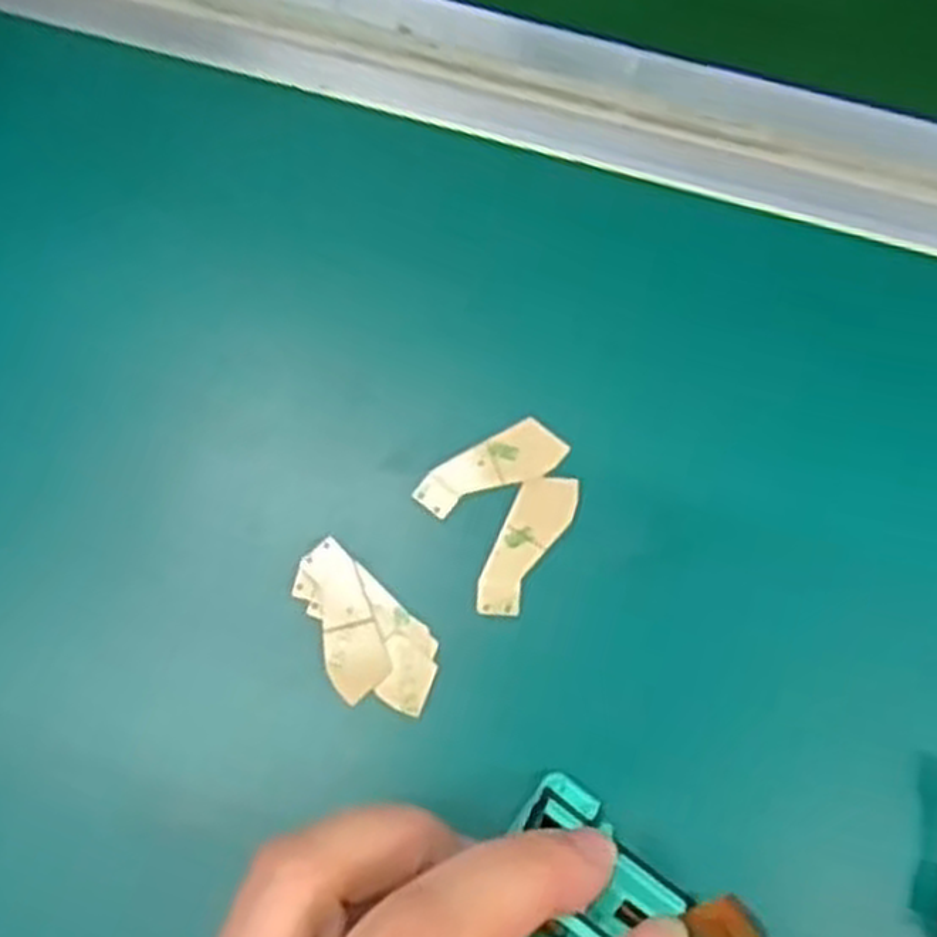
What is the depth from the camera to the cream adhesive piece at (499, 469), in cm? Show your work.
Edges: (421, 506), (557, 435)
Physical size parallel to the image plane ≈ 3.7 cm
Apparent size = sqrt((557 - 421)^2 + (506 - 435)^2) = 153 px
Focal length ≈ 1130 px
Depth = focal length * physical size / apparent size = 1130 * 3.7 / 153 = 27.3 cm
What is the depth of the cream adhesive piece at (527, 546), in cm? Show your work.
Edges: (560, 477), (497, 617)
Physical size parallel to the image plane ≈ 3.6 cm
Apparent size = sqrt((560 - 497)^2 + (617 - 477)^2) = 154 px
Depth = focal length * physical size / apparent size = 1130 * 3.6 / 154 = 26.4 cm
